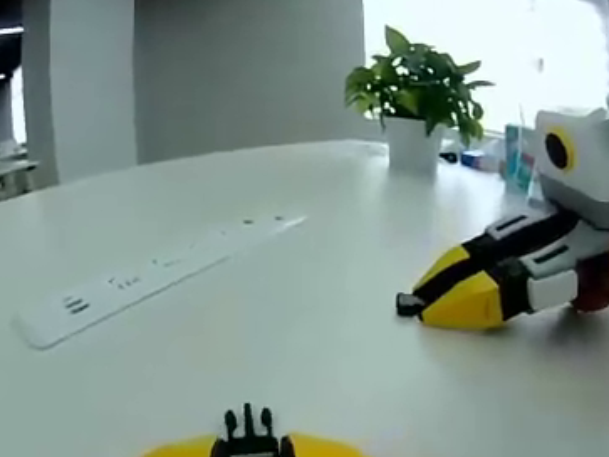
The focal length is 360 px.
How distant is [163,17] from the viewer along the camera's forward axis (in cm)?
284.7

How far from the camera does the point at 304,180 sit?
623mm

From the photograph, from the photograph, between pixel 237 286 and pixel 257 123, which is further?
pixel 257 123

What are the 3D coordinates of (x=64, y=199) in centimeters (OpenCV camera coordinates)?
(-40.5, -6.3, 50.8)

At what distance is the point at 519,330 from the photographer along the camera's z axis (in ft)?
0.661

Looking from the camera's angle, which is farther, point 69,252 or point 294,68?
point 294,68

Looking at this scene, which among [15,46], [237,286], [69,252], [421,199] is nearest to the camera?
[237,286]

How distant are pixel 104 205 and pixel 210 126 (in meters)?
2.708

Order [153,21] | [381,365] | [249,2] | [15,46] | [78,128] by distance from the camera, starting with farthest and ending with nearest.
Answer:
[15,46] → [153,21] → [249,2] → [78,128] → [381,365]

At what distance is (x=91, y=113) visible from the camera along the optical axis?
208.3 cm

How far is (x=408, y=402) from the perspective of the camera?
0.470 ft

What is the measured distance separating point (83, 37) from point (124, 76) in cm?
47.2

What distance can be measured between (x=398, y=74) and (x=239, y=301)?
2.643 feet

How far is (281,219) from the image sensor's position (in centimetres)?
39.5

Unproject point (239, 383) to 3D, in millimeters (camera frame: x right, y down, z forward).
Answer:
(-29, 71, 149)

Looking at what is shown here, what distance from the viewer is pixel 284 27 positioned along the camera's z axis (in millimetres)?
2386

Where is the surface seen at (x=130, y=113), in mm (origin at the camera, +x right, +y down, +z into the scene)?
(-1276, -915, 2371)

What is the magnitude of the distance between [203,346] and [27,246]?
280 millimetres

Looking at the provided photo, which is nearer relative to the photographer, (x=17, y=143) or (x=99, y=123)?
(x=99, y=123)

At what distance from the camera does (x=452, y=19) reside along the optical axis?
1.912 meters

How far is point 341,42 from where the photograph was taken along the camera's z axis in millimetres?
2246

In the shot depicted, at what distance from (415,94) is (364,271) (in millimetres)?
605

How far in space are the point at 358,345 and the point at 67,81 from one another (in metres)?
2.544
